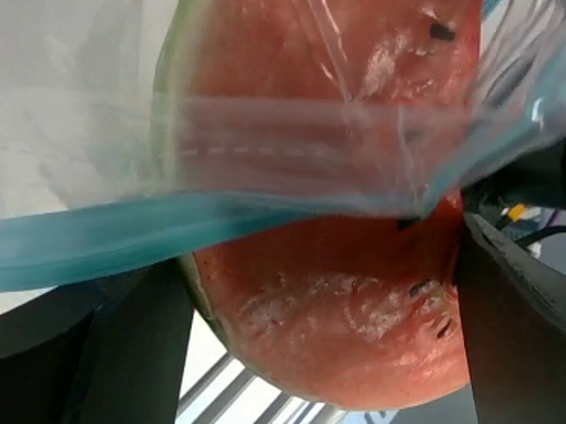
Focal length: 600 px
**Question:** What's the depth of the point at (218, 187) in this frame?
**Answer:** Around 10.8 centimetres.

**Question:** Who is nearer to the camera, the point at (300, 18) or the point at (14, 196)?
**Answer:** That's the point at (300, 18).

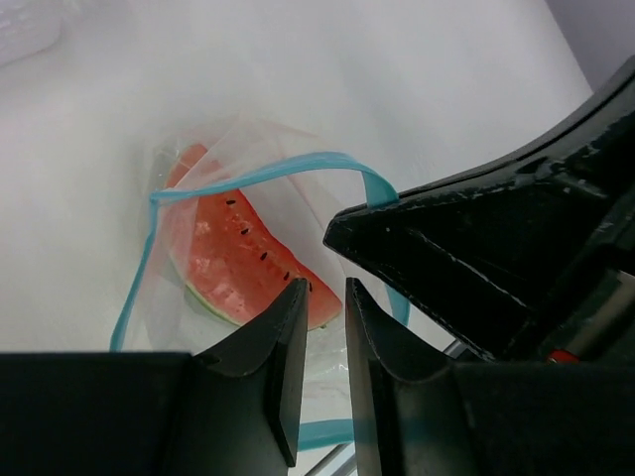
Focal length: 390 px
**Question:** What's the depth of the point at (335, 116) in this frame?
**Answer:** Around 33.1 centimetres.

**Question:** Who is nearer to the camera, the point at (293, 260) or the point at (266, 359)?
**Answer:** That's the point at (266, 359).

